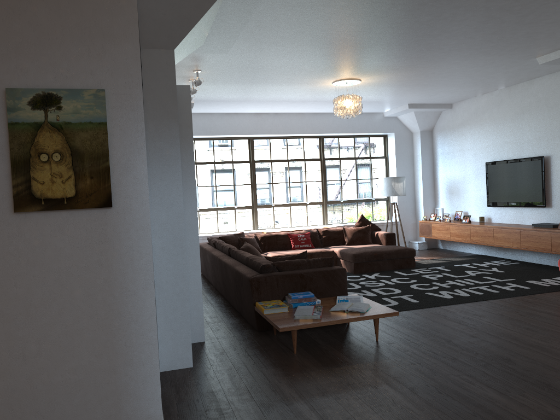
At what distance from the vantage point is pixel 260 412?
3.04 meters

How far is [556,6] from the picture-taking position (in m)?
4.59

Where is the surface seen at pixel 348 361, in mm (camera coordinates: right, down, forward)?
(546, 1207, 3857)

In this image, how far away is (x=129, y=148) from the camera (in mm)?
2527

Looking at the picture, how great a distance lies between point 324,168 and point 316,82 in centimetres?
335

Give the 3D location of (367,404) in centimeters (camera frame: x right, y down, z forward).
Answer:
(55, 123, 307)

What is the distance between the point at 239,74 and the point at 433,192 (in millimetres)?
5757

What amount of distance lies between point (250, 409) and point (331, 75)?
4.99 metres

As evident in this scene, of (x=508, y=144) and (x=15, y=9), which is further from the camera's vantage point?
(x=508, y=144)

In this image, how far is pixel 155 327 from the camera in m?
2.58

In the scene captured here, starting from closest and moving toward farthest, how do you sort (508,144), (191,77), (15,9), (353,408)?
(15,9) < (353,408) < (191,77) < (508,144)

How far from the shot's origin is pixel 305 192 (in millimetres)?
10377

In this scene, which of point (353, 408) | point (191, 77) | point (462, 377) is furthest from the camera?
point (191, 77)

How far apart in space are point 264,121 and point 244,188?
4.67ft

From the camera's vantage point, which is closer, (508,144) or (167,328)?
(167,328)

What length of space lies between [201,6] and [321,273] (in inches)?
109

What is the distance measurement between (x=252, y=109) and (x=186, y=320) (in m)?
6.06

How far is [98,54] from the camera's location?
2477 millimetres

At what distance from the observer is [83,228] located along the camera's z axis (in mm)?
2470

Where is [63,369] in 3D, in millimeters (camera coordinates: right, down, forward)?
(-1097, 807, 2454)

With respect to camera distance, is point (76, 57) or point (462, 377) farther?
point (462, 377)

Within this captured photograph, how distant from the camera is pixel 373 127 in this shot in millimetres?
10429

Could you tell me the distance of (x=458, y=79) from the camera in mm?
7552
